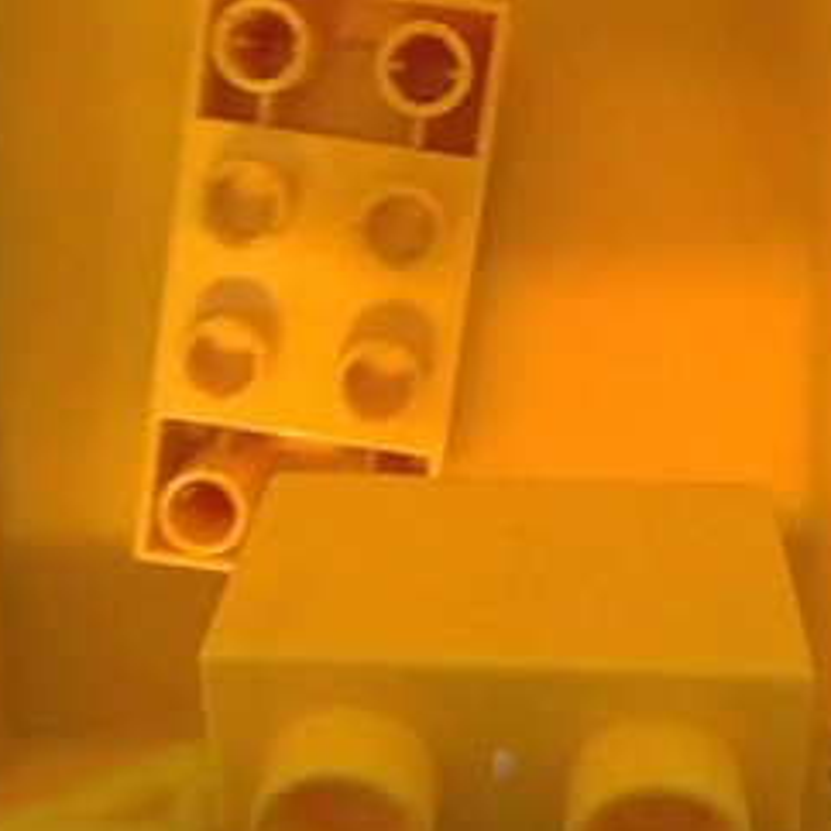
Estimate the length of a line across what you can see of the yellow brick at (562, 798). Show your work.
Physical size ≈ 3.1 cm
Edges: (221, 798), (805, 798)
Size in the image = 805 - 221 = 584 px
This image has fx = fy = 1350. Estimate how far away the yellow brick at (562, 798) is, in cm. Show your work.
Depth = focal length · physical size / size in the image = 1350 · 3.1 / 584 = 7.2 cm
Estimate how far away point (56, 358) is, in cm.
16.0
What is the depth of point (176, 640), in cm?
16.5
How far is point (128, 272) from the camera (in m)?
0.158
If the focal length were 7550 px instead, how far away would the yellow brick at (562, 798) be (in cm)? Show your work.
Depth = focal length · physical size / size in the image = 7550 · 3.1 / 584 = 40.1 cm
